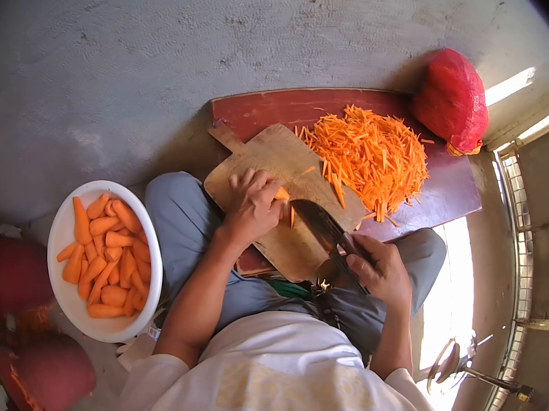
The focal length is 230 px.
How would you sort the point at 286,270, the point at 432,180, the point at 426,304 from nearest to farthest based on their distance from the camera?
the point at 286,270 → the point at 432,180 → the point at 426,304

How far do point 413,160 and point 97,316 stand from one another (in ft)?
2.85

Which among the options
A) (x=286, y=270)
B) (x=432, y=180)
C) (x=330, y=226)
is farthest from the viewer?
(x=432, y=180)

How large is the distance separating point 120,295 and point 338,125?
0.69m

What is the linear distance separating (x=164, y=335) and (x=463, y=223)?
1.52 m

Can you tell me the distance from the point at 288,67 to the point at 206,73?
0.20m

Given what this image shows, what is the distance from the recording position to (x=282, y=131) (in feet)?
1.62

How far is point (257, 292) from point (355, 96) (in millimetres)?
584

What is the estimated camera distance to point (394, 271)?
0.959 ft

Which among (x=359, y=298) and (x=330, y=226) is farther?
(x=359, y=298)

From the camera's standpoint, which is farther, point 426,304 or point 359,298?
point 426,304

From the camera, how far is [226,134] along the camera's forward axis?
48.5 cm

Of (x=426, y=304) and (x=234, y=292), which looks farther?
(x=426, y=304)

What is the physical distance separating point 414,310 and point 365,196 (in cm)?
29.0

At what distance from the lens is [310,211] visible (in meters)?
0.39

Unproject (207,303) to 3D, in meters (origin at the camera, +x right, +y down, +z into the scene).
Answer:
(-0.116, 0.169, 0.349)

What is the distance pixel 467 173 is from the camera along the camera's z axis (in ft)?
1.88

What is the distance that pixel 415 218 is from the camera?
515 mm

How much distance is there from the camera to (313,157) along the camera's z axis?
48.7cm

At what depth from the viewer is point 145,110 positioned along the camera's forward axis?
1.600 feet

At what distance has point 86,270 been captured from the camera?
41.0cm

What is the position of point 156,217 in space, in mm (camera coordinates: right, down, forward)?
(-224, 21, 384)

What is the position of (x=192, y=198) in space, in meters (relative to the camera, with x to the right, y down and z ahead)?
(-0.158, -0.014, 0.412)
